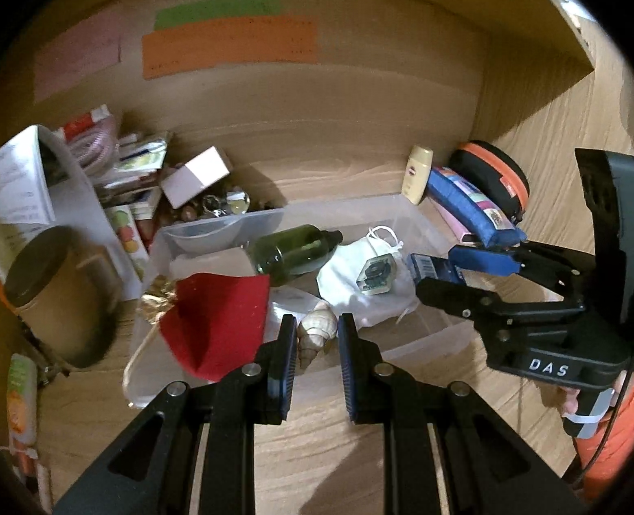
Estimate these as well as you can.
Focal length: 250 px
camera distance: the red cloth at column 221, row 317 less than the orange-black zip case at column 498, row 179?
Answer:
Yes
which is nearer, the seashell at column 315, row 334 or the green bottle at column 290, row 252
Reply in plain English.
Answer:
The seashell is nearer.
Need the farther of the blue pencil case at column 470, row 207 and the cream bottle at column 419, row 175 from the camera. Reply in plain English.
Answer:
The cream bottle sits farther back.
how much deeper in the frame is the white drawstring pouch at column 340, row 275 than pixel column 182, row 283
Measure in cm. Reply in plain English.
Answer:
by 7cm
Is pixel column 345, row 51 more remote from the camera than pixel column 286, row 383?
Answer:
Yes
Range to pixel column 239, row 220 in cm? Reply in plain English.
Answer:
I'd estimate 22cm.
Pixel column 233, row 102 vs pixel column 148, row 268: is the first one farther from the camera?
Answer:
Yes
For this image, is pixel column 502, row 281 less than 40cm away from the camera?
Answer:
Yes
